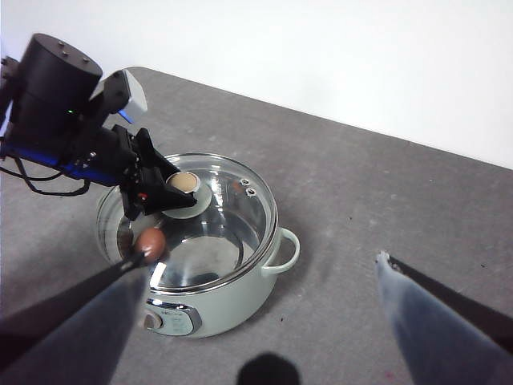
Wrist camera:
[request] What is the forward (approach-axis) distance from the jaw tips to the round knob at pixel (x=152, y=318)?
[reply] Still 24.1 cm.
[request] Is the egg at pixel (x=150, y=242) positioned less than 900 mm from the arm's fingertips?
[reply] yes
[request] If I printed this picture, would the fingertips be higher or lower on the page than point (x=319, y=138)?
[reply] The fingertips are lower in the picture.
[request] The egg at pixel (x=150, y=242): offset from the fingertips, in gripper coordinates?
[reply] Shift 16.7 cm left, 19.5 cm down and 36.1 cm forward.
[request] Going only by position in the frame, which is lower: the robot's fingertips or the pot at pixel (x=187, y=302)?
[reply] In the frame, the pot at pixel (x=187, y=302) appears lower than the robot's fingertips.
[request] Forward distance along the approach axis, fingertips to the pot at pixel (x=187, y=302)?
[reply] Still 23.7 cm.
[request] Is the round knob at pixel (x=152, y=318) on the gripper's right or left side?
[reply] Easy: left.
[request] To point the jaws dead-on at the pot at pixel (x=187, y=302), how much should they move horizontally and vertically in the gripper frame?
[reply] It's 8.8 cm left and 20.6 cm down.
